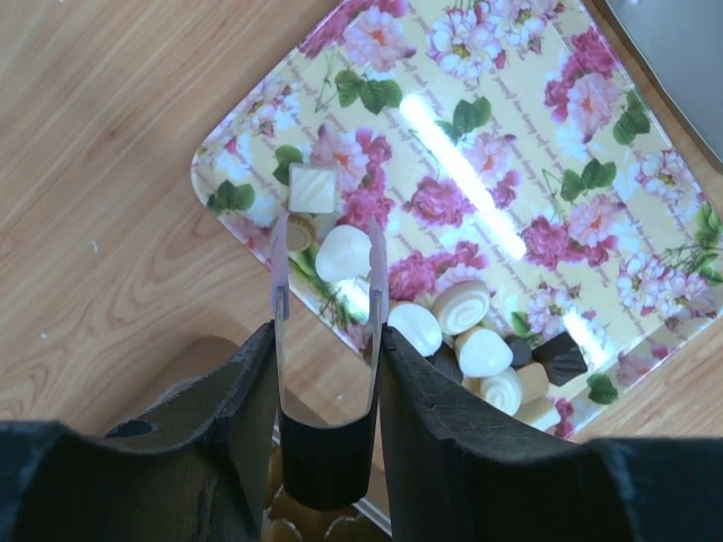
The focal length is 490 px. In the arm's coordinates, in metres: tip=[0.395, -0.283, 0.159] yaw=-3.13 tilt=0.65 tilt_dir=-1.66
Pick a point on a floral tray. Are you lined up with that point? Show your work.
Floral tray: pixel (578, 223)
Going straight down, the gripper lands at: (309, 247)
Gap right in the image: about 0.163 m
Gap up in the image: about 0.015 m
Image right, in the arm's axes = (cos(yaw), sin(yaw)) = (cos(-3.13), sin(-3.13)) = (-1.000, -0.012)
Image up, in the arm's axes = (-sin(yaw), cos(yaw)) = (0.012, -1.000)
Move = gap right * image right + gap up * image up = 0.163 * (-1.000, -0.012) + 0.015 * (0.012, -1.000) = (-0.163, -0.017) m
New position = tip + move = (0.395, -0.283) + (-0.163, -0.017) = (0.232, -0.300) m
Distance to move = sqrt((-0.163)^2 + (-0.017)^2) = 0.164 m
Lined up (within 0.02 m)? 0.164 >= 0.02, so no
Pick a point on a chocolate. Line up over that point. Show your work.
Chocolate: pixel (558, 355)
Going straight down, the gripper lands at: (309, 247)
Gap right in the image: about 0.157 m
Gap up in the image: about -0.067 m
Image right, in the arm's axes = (cos(yaw), sin(yaw)) = (cos(-3.13), sin(-3.13)) = (-1.000, -0.012)
Image up, in the arm's axes = (-sin(yaw), cos(yaw)) = (0.012, -1.000)
Move = gap right * image right + gap up * image up = 0.157 * (-1.000, -0.012) + (-0.067) * (0.012, -1.000) = (-0.158, 0.065) m
New position = tip + move = (0.395, -0.283) + (-0.158, 0.065) = (0.237, -0.218) m
Distance to move = sqrt((-0.158)^2 + 0.065^2) = 0.171 m
Lined up already (within 0.02 m)? 0.171 >= 0.02, so no
